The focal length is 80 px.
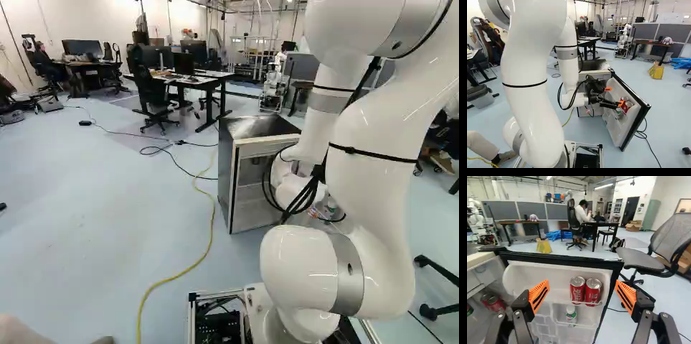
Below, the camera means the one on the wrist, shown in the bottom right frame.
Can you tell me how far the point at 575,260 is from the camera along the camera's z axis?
29.1cm

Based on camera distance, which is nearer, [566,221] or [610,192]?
[566,221]

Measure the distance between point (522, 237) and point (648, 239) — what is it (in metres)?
5.451

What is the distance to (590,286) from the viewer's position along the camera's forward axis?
0.289 metres

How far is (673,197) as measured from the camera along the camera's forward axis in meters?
4.383

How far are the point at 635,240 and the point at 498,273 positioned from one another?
443.6cm

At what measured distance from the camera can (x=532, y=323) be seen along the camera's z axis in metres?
0.462

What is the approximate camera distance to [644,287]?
4.297 ft

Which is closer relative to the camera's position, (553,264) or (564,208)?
(553,264)

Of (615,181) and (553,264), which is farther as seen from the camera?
(615,181)

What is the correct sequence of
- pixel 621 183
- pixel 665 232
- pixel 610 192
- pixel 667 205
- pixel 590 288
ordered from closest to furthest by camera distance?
pixel 590 288 < pixel 665 232 < pixel 667 205 < pixel 621 183 < pixel 610 192

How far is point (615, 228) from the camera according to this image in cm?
247.1

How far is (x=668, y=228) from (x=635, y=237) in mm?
3928

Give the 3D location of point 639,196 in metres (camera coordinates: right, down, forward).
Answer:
(3.592, -4.323, 5.130)

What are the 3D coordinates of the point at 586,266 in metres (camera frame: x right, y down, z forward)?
(0.012, 0.010, 0.295)

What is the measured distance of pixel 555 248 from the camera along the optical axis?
250.0 centimetres

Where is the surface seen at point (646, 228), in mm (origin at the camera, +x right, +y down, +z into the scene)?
(4427, -2472, 5716)

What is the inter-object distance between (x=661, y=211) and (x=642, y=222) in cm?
118.7

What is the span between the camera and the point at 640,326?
0.290 feet

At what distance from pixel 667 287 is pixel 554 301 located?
180.8cm

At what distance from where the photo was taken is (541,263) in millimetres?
314

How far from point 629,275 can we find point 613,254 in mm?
877

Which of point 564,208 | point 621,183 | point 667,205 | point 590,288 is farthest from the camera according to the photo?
point 621,183
